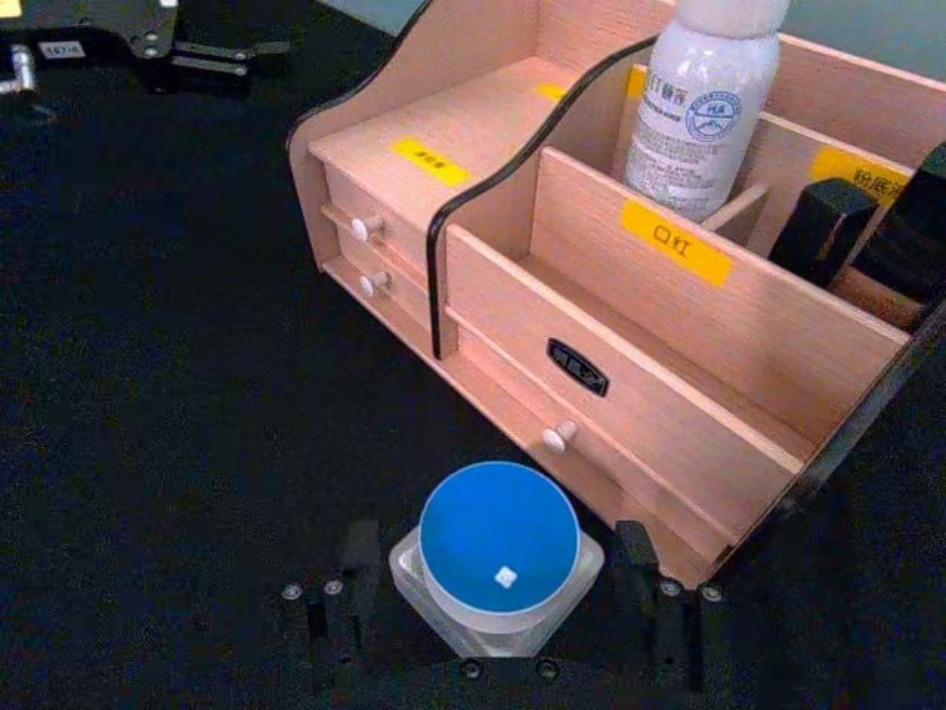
Estimate how far from the lens the blue lid located at 500,536 is.
1) 382 millimetres 2) 97 millimetres 3) 192 millimetres

3

Before I do anything, I need to know how wide the blue lid located at 500,536 is.
1) 52 millimetres 2) 26 millimetres

1

